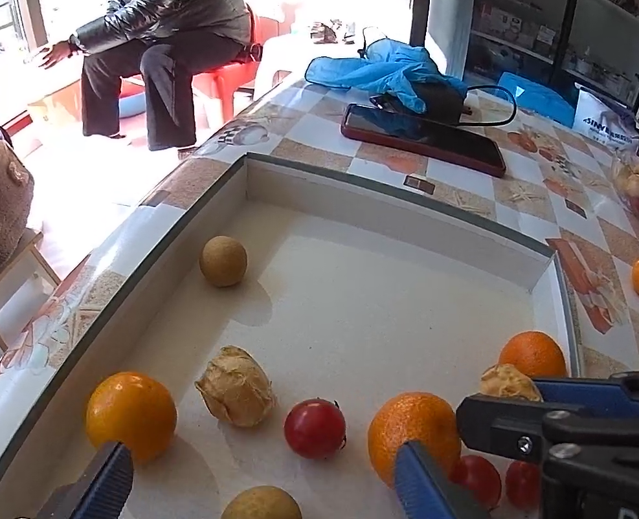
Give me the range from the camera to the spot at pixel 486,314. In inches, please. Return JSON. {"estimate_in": 8.5}
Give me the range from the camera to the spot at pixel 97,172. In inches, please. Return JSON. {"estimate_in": 50.8}
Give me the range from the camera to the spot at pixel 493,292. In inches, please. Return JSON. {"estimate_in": 9.0}
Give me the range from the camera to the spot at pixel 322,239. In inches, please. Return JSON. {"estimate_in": 9.6}
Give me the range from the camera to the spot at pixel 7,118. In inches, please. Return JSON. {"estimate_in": 55.4}
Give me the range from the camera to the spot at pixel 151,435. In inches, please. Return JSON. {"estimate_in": 4.8}
